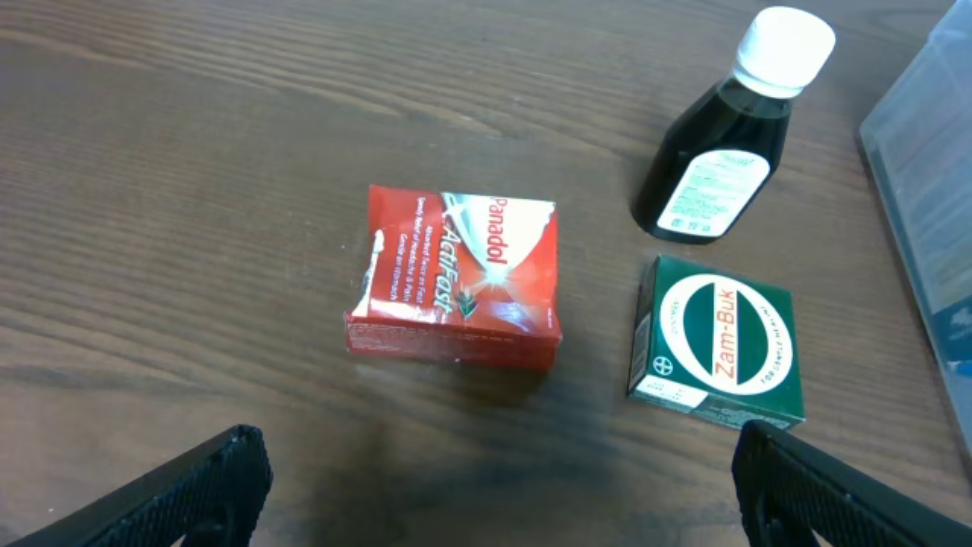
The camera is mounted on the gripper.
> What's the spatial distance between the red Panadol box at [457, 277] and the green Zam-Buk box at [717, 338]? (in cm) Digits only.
10.9
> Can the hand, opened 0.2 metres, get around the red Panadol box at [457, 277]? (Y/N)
Y.
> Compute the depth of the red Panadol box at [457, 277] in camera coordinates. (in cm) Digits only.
19.7
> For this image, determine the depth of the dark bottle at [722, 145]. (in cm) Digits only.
20.8
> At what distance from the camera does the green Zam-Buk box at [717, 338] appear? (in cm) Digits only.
20.1
